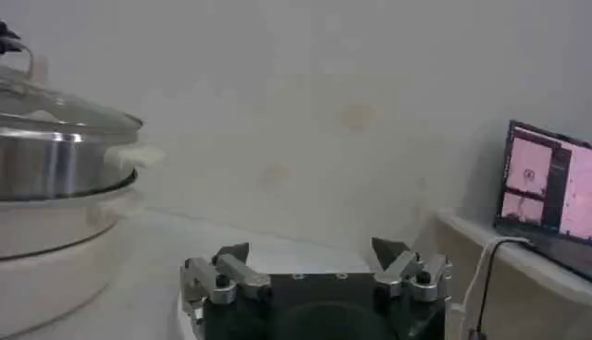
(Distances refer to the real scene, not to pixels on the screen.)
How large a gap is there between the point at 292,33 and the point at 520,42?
21.78 inches

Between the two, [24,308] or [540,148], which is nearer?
[24,308]

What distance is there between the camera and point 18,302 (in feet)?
0.943

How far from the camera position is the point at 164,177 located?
2.187 feet

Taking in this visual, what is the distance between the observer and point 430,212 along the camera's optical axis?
763mm

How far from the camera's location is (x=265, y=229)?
711mm

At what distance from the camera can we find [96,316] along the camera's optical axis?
1.126 ft

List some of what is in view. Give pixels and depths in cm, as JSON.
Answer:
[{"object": "lit laptop", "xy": [545, 181], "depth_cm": 70.8}]

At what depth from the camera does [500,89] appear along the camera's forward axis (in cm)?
73.2

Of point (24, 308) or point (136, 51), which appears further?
point (136, 51)

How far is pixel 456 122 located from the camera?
0.731 metres

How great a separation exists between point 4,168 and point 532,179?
3.013ft

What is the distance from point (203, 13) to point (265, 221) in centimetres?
46.8

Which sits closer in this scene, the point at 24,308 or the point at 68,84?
the point at 24,308

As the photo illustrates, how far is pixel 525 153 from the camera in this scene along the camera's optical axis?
70.2 cm

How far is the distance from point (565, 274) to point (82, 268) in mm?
686

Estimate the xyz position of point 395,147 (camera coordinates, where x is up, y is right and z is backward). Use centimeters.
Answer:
(6.5, 23.3, -72.1)

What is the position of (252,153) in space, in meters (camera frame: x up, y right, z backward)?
(0.046, -0.104, -0.681)
